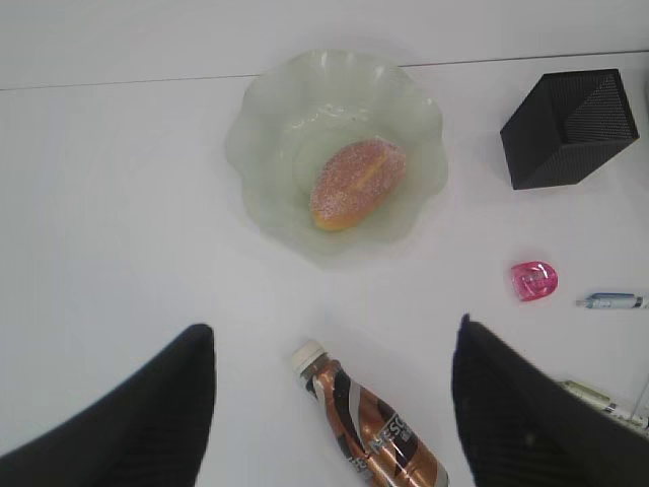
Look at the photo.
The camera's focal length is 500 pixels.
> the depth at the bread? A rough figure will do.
approximately 47 cm
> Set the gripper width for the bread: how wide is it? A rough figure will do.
approximately 6 cm
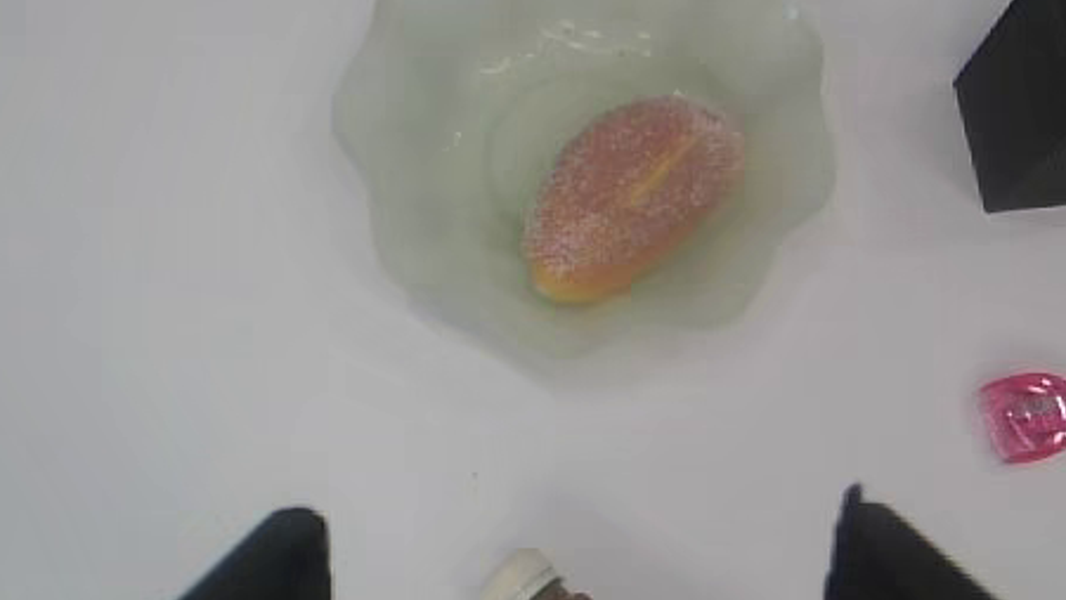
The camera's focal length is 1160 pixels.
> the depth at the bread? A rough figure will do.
approximately 49 cm
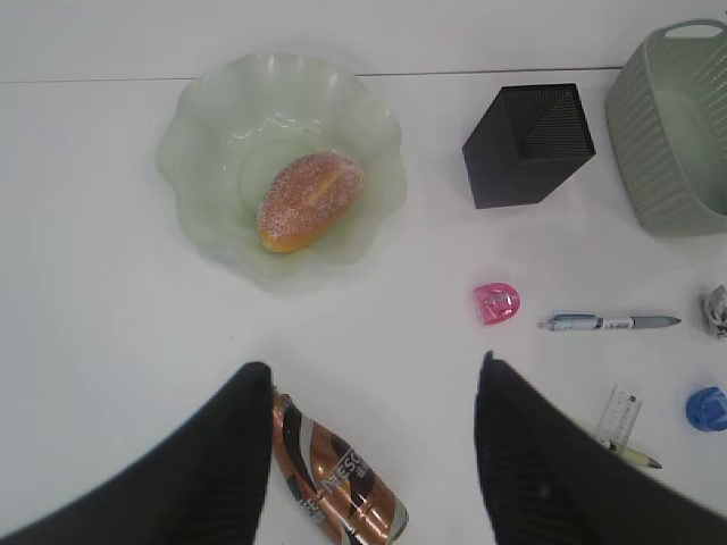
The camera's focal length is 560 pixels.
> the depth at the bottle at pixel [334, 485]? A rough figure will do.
approximately 41 cm
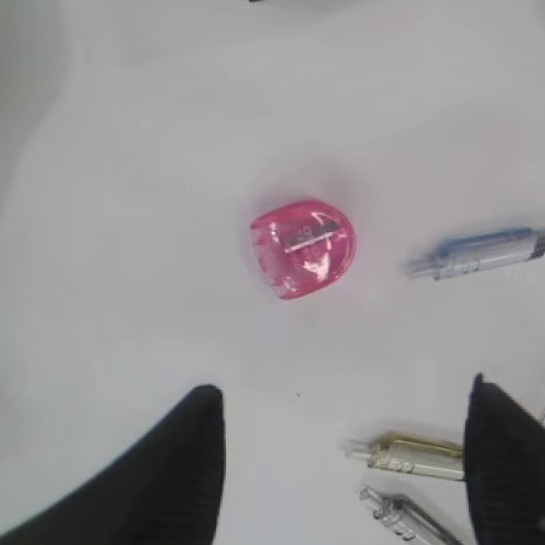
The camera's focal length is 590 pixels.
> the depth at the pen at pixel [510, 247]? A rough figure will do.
approximately 26 cm
